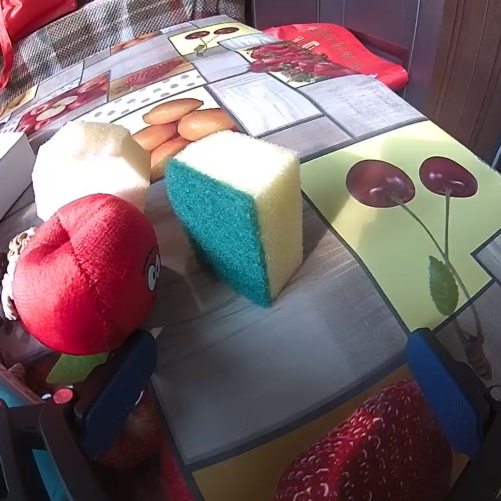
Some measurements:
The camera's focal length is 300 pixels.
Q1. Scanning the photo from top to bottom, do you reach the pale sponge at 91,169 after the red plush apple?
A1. no

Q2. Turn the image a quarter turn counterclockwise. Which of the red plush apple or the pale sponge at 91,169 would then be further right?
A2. the red plush apple

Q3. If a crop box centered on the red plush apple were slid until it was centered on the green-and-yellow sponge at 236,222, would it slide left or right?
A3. right

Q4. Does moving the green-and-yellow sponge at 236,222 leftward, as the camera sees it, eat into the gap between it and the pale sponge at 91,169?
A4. yes

